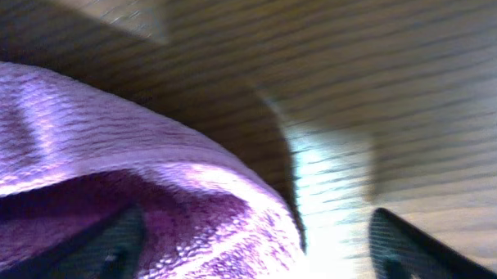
the cloth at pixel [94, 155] offset above or below gripper aim (wrist camera) ... 3.4 cm up
